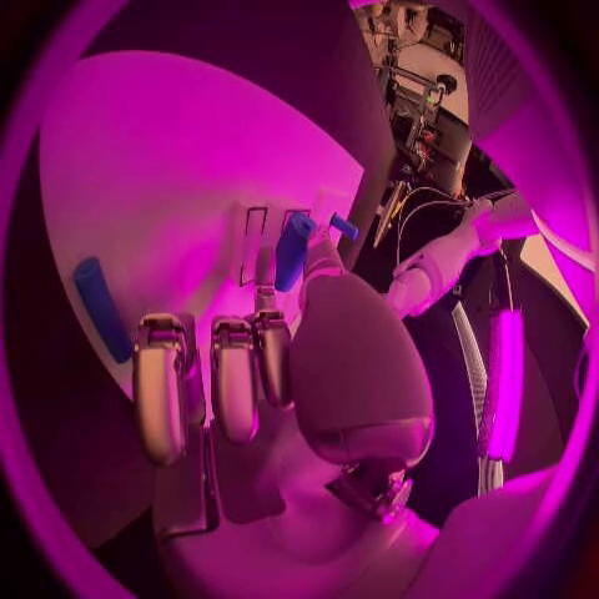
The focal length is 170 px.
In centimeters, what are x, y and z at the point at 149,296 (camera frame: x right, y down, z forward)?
(-9.2, -0.1, 8.1)

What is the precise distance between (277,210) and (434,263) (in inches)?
15.71

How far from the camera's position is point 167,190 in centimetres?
6.6

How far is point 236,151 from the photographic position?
0.09 meters

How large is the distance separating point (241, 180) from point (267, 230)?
0.04 metres

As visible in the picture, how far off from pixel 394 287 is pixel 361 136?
250 mm

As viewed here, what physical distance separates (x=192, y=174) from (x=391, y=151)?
0.56 metres

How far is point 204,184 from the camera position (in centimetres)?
8.2

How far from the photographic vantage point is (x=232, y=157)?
0.287ft

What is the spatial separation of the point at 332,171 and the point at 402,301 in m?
0.26

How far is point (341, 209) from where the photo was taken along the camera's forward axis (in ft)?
0.87

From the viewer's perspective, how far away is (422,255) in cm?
34.0

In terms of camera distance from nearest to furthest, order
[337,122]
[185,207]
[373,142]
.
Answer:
[185,207], [337,122], [373,142]

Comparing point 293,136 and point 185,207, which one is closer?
point 185,207

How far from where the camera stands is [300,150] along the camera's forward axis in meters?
0.13

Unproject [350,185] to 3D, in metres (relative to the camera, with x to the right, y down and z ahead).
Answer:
(0.092, -0.154, 0.254)

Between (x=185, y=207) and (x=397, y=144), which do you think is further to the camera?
(x=397, y=144)

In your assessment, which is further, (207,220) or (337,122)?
(337,122)

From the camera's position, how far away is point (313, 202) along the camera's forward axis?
187 mm

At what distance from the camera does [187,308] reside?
0.11m

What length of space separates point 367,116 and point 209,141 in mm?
257

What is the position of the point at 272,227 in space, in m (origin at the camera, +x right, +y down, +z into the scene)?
(-0.019, -0.045, 0.131)

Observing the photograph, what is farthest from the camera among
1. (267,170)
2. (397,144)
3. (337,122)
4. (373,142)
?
(397,144)
